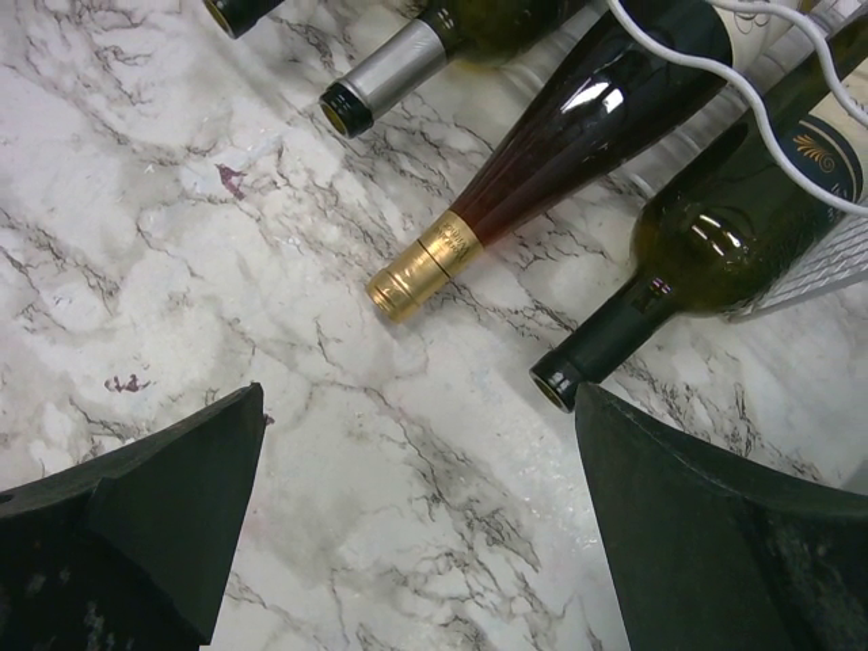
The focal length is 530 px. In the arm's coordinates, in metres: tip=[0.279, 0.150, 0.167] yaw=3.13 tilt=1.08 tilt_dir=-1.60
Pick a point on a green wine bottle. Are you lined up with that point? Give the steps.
Green wine bottle: at (730, 224)
Where the gripper would land, going straight down: (421, 421)
Offset right in the image ≈ 0.147 m
Offset up in the image ≈ 0.087 m
Image right, in the arm's axes = (cos(yaw), sin(yaw)) = (cos(3.13), sin(3.13)) = (-1.000, 0.012)
Image up, in the arm's axes = (-sin(yaw), cos(yaw)) = (-0.012, -1.000)
Move = offset right · image right + offset up · image up = 0.147 · (-1.000, 0.012) + 0.087 · (-0.012, -1.000) = (-0.148, -0.085) m
Goal = tip + move = (0.279, 0.150) + (-0.148, -0.085) = (0.131, 0.065) m
Distance to move = √((-0.148)² + (-0.085)²) = 0.171 m
Lined up (within 0.02 m)? 0.171 ≥ 0.02, so no
